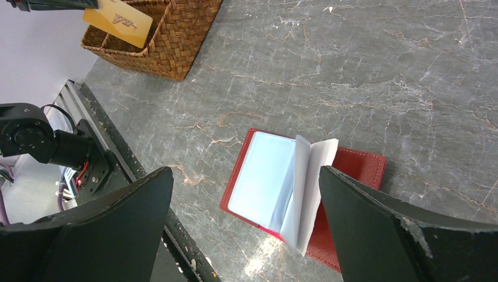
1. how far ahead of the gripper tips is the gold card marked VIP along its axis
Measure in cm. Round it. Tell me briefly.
30 centimeters along the approach axis.
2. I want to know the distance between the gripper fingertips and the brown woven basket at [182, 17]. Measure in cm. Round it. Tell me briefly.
The brown woven basket is 32 centimeters away.
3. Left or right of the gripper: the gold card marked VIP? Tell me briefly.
Left, I think.
